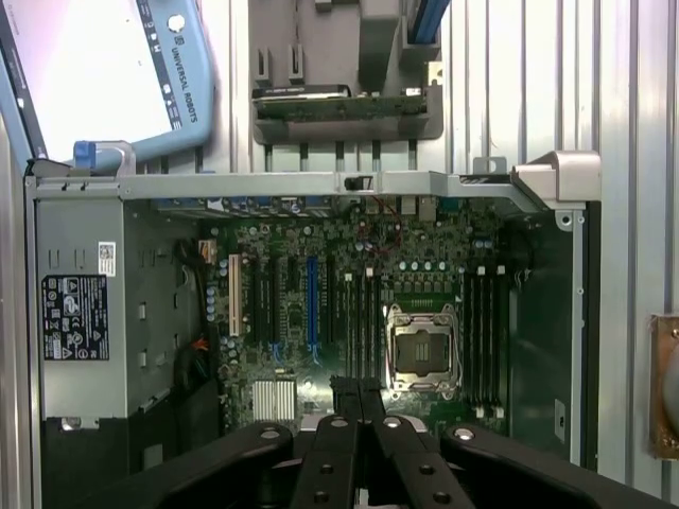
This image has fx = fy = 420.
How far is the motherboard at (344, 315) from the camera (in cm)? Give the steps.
Real size ≈ 31.8 cm
Endpoints: (207, 315), (505, 315)
Apparent size = 505 − 207 = 298 px
Distance from the camera = focal length × real size / apparent size = 420 × 31.8 / 298 = 44.8 cm
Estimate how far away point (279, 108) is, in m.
0.41
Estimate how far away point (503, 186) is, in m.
0.31
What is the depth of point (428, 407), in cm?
44.8
